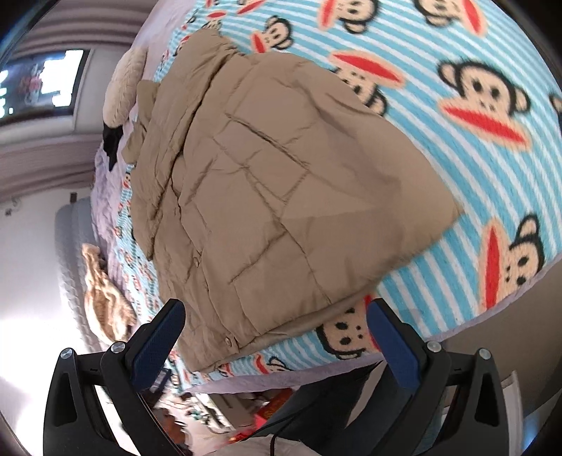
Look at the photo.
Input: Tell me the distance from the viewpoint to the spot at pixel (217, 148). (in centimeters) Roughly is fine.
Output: around 25 centimeters
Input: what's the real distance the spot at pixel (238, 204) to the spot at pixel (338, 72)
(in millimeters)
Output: around 170 millimeters
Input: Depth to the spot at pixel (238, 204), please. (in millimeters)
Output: around 223 millimeters
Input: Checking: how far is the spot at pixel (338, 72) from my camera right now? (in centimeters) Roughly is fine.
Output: around 15 centimeters
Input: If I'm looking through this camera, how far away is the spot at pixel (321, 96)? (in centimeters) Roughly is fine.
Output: around 13 centimeters
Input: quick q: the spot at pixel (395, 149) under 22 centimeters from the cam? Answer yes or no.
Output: yes
